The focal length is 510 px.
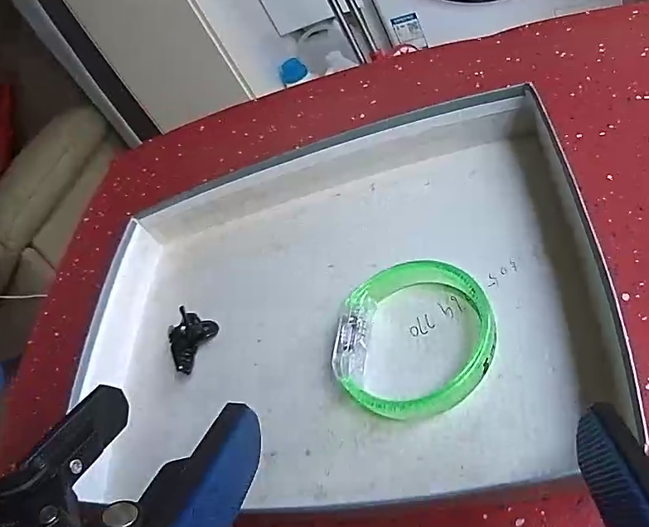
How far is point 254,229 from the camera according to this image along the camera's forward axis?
0.341 meters

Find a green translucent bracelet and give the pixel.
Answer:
(421, 339)

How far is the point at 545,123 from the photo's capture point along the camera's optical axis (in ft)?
0.766

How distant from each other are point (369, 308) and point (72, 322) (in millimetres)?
287

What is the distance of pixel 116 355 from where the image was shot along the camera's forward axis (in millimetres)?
319

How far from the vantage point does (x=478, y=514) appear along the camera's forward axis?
6.91 inches

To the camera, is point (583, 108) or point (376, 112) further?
point (376, 112)

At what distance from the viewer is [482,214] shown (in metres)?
0.260

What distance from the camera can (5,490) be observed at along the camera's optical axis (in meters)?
0.125

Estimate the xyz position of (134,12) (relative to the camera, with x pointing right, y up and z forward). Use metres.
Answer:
(-0.409, 0.509, 0.909)

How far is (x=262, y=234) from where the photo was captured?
33.4 centimetres

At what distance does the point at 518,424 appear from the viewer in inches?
7.34

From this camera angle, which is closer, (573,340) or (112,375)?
(573,340)

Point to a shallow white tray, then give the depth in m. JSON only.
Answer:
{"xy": [602, 293], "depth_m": 0.174}

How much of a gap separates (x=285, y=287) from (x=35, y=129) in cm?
135.0

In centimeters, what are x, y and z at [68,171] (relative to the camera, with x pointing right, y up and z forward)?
(-58.7, 20.7, 104.0)

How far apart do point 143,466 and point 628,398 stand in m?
0.251

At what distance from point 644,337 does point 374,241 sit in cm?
15.2

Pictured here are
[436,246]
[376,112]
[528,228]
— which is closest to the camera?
[528,228]

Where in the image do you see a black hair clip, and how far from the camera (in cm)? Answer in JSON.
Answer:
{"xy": [189, 336], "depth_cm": 28.9}
